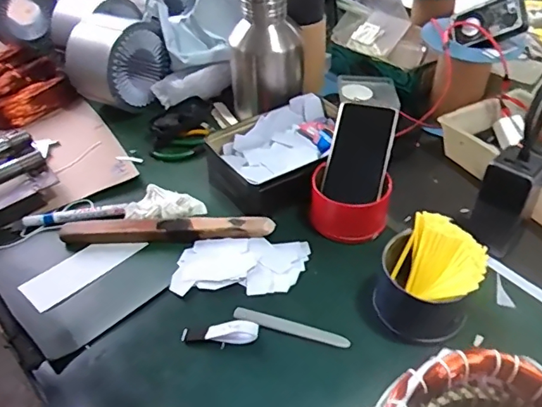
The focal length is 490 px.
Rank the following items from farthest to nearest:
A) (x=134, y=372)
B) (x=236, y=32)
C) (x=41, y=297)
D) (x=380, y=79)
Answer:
(x=380, y=79)
(x=236, y=32)
(x=41, y=297)
(x=134, y=372)

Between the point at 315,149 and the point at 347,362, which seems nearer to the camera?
the point at 347,362

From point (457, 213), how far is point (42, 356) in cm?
55.4

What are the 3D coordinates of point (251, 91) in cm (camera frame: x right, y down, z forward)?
(-3.2, -18.6, 80.8)

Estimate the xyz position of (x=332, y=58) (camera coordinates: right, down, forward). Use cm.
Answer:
(12.4, -29.1, 97.4)

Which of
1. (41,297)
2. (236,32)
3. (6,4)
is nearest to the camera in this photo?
(41,297)

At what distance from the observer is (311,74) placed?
907 millimetres

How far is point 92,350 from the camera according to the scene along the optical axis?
0.533 metres

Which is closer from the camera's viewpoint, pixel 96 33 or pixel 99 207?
pixel 99 207

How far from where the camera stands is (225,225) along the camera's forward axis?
645mm

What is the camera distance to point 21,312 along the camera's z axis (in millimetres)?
574

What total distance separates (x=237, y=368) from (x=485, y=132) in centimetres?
55.1

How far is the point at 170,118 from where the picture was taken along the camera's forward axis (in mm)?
832

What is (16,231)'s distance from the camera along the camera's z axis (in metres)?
0.687

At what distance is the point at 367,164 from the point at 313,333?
0.785ft

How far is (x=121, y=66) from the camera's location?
83.6 cm

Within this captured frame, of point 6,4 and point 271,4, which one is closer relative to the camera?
point 271,4

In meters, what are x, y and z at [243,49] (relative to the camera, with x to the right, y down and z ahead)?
(-0.044, -0.246, 0.780)

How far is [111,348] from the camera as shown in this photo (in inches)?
21.04

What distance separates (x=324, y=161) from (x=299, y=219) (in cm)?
8.7

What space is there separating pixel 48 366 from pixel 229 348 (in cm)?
19.5

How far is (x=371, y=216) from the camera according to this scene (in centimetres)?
64.2

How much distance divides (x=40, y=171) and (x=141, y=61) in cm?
27.2
